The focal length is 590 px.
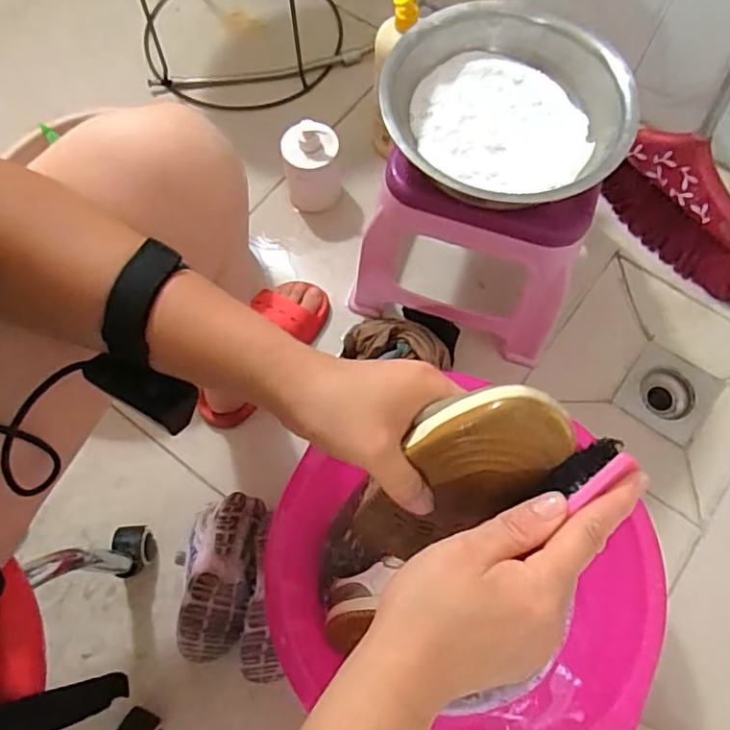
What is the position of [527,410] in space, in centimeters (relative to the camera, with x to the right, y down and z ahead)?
(8.2, 2.3, 29.8)

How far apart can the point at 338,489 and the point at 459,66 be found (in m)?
0.52

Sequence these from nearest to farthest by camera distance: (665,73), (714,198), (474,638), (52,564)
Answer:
(474,638) → (52,564) → (714,198) → (665,73)

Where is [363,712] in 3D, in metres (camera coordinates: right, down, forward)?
(-0.001, 0.154, 0.257)

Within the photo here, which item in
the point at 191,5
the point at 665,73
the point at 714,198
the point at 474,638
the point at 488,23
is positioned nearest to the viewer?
the point at 474,638

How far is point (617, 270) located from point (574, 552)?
73.3cm

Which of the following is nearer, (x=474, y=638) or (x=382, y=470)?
(x=474, y=638)

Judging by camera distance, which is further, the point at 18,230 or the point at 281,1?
the point at 281,1

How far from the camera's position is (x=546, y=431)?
299 millimetres

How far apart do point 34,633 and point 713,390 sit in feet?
2.87

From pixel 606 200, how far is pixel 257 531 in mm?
722

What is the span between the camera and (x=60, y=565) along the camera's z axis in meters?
0.57

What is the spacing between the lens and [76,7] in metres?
1.11

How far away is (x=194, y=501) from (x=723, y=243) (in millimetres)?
828

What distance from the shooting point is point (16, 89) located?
118.8cm

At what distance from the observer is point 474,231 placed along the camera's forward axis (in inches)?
26.10

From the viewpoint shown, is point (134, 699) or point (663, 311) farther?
point (663, 311)

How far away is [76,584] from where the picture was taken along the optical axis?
2.415 feet

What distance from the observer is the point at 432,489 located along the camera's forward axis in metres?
0.34

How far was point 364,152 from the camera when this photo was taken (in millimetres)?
991

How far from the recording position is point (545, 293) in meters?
0.70

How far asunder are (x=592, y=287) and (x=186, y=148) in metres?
0.68

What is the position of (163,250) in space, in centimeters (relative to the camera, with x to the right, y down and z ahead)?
(-11.3, -6.4, 33.7)
